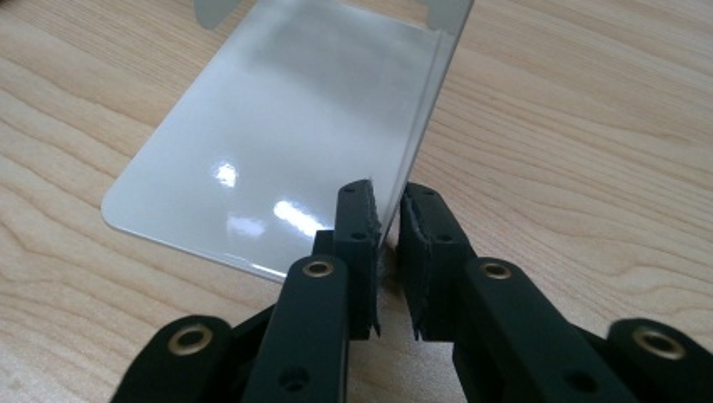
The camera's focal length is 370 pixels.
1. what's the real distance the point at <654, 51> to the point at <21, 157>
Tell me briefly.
Roughly 10.8 inches.
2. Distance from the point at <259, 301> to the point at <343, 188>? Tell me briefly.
1.6 inches or so.
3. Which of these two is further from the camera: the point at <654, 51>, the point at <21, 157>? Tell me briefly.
The point at <654, 51>, I'd say.
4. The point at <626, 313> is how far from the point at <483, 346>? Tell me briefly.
Close to 3.0 inches.
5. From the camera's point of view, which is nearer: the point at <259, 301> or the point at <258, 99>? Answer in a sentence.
The point at <259, 301> is nearer.
